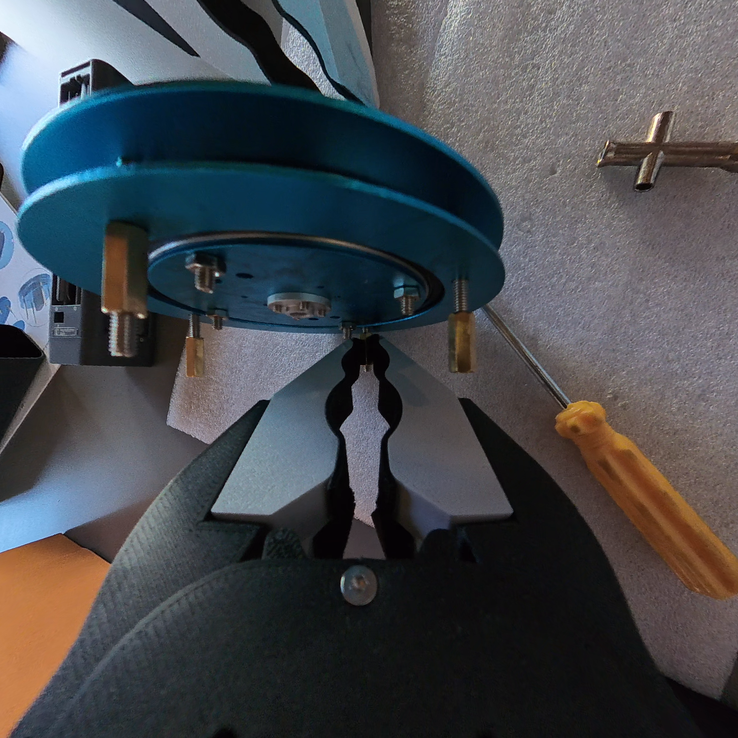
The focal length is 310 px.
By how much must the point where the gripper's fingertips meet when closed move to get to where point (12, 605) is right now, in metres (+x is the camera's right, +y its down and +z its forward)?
(-0.198, 0.146, 0.020)

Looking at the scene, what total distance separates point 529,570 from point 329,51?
0.565 feet

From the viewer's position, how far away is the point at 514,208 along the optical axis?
0.133 m

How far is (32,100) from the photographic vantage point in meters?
0.253

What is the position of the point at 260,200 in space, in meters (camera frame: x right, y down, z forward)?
(-0.018, -0.028, 0.051)

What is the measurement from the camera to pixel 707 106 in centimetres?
11.2

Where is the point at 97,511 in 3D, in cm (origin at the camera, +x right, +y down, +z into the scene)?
(-19.5, 10.2, 22.2)

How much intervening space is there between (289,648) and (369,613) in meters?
0.012

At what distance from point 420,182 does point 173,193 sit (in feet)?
0.137

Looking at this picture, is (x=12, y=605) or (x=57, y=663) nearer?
(x=57, y=663)

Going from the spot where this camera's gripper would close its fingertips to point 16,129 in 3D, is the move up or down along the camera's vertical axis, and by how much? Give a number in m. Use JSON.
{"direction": "up", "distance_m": 0.187}

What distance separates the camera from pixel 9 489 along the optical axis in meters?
0.258

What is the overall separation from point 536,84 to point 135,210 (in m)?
0.164

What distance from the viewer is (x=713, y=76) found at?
0.367ft

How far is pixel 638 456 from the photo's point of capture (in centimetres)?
10.7

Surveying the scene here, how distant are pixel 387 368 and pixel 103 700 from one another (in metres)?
0.094

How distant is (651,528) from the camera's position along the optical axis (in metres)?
0.105

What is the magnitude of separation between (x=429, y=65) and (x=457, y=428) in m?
0.170

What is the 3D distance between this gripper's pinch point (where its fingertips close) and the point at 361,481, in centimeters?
7.1

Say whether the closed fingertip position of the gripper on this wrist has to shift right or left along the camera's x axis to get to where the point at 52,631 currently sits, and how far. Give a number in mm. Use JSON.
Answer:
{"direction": "left", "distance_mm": 167}

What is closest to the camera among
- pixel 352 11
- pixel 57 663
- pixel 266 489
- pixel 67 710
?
pixel 67 710

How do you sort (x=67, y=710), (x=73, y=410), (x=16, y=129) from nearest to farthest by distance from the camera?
(x=67, y=710) < (x=73, y=410) < (x=16, y=129)

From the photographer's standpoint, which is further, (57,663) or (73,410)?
(73,410)

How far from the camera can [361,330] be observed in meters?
0.136

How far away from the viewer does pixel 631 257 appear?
0.392ft

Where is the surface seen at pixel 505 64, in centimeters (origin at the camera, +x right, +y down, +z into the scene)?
(5.9, -13.2, 13.4)

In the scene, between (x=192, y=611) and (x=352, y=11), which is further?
(x=352, y=11)
